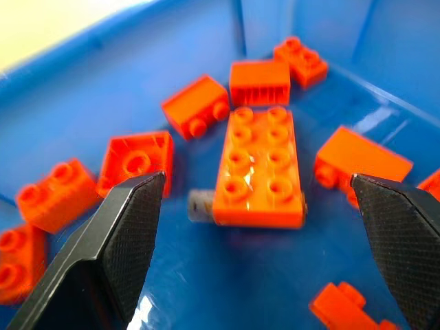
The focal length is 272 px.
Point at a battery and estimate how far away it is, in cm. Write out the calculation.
Pixel: (199, 206)
Edges: (201, 190), (201, 222)
Span in pixels = 222 − 190 = 32 px
Real span ≈ 1.4 cm
Depth = focal length × real span / span in pixels = 272 × 1.4 / 32 = 11.9 cm
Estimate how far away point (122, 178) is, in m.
0.125
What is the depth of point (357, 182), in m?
0.101
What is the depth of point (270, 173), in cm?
11.0
